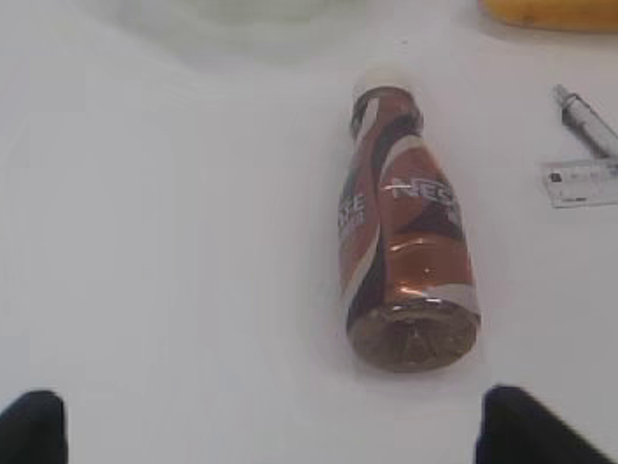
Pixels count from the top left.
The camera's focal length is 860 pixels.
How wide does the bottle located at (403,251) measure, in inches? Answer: ~2.1 in
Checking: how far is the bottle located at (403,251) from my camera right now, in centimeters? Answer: ~36.1 cm
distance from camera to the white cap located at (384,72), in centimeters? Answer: ~46.0 cm
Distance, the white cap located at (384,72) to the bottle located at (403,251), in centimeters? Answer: ~13.5 cm
